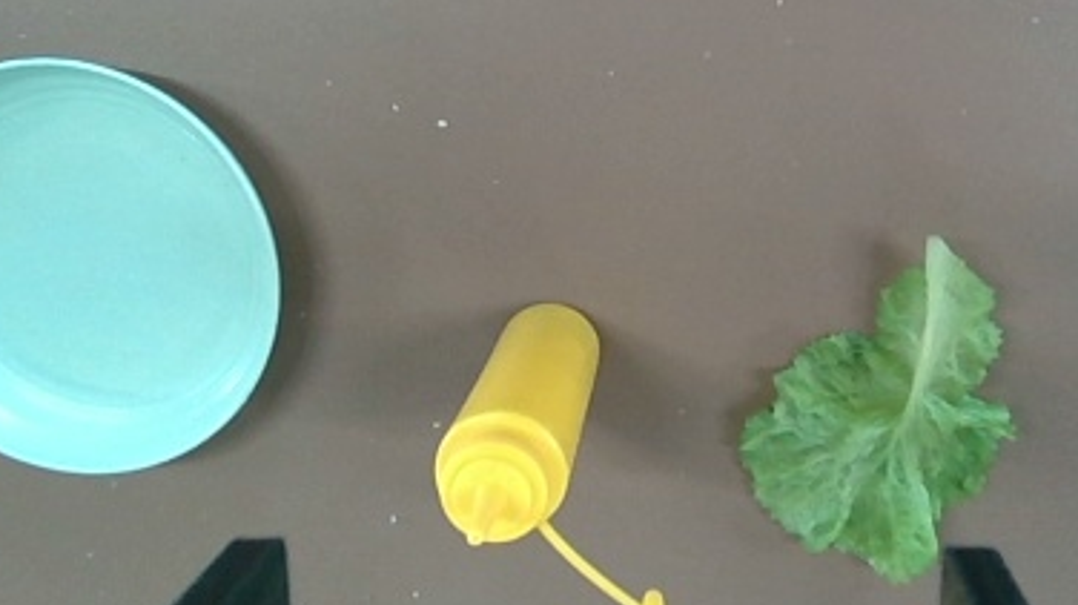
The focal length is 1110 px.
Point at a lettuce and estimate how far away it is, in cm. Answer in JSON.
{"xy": [878, 434], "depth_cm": 50.8}
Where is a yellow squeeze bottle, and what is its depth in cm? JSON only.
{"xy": [508, 448], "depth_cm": 38.0}
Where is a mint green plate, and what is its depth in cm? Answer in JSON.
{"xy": [64, 242], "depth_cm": 52.3}
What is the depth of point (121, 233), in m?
0.52
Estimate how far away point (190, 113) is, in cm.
49.0
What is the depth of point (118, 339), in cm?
53.1
